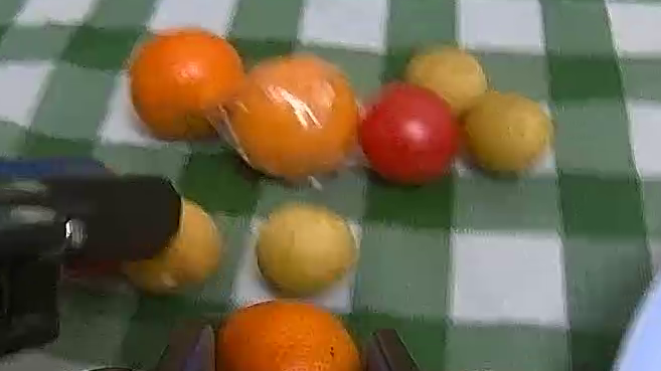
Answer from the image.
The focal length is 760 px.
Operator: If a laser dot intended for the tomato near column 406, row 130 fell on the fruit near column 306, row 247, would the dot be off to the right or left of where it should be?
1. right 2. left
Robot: 2. left
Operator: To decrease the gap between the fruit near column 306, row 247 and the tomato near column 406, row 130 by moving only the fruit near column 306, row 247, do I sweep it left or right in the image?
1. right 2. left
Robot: 1. right
